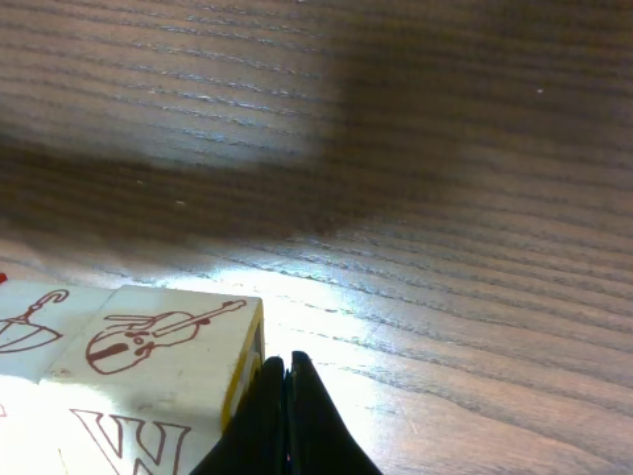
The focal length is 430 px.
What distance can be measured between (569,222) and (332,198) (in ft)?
0.204

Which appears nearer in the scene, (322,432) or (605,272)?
(322,432)

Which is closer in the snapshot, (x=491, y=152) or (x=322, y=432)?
(x=322, y=432)

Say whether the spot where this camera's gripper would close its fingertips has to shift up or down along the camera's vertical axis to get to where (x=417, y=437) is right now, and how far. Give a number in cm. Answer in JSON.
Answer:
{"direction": "down", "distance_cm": 3.0}

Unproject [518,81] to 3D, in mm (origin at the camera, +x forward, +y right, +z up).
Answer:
(109, 49, 38)

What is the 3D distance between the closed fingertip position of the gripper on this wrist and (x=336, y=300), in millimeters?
41

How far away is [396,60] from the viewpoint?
0.109 m

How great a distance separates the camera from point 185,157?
0.118 m

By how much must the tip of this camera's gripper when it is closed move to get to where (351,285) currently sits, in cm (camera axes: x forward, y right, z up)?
(3.3, 1.9, 2.0)

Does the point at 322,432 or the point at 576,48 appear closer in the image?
the point at 322,432

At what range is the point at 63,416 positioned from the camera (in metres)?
0.073

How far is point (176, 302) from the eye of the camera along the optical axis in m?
0.094

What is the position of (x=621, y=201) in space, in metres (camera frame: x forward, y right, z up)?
(0.117, 0.078, 0.009)

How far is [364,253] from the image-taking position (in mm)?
124

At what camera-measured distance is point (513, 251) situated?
0.122 metres

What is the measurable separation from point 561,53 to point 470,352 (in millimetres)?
83

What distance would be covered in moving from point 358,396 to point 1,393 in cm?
9.8

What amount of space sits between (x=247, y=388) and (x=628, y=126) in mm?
110

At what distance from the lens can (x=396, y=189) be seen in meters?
0.118

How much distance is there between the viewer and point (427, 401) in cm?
13.7

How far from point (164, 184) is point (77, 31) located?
0.047 m

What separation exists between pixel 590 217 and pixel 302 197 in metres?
0.075

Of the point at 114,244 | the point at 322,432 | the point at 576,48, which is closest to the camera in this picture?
the point at 322,432

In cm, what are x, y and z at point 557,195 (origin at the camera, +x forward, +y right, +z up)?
(11.7, 6.2, 1.1)

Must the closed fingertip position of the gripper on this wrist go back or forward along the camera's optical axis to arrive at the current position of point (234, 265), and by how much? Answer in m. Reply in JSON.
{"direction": "forward", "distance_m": 0.033}

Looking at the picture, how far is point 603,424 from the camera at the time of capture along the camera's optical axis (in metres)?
0.135

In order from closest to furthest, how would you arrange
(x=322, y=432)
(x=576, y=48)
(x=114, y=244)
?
(x=322, y=432) → (x=576, y=48) → (x=114, y=244)
